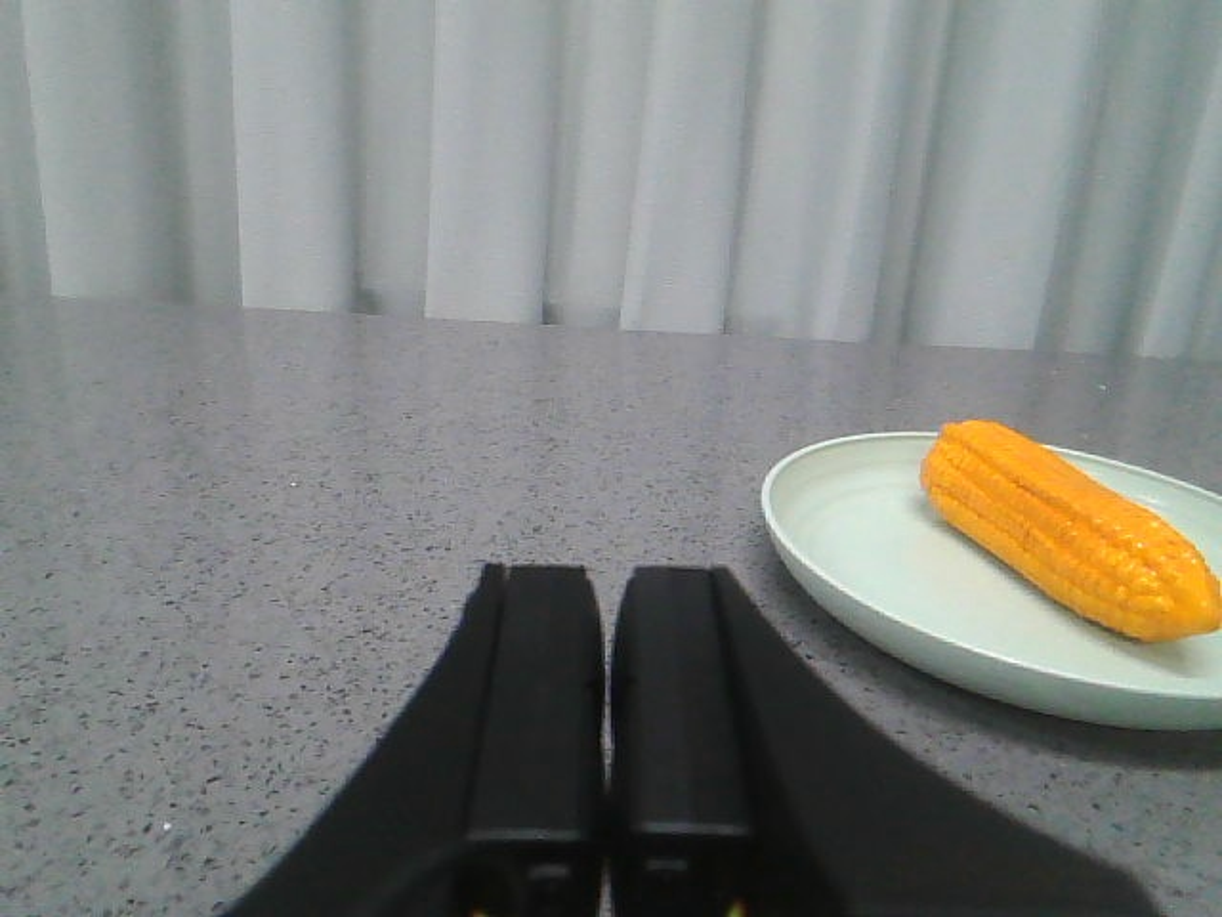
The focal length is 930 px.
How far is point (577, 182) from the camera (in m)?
0.689
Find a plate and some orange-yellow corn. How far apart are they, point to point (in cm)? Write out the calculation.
Plate: at (854, 530), depth ≈ 38.2 cm
Orange-yellow corn: at (1104, 554), depth ≈ 30.9 cm
Offset in the image plane ≈ 6.2 cm
Depth offset = 38.2 − 30.9 = 7.3 cm
Straight-line distance = √(offset in the image plane² + depth offset²) = √(6.2² + 7.3²) = 9.6 cm
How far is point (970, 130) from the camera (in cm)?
66.9
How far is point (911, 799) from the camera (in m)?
0.070
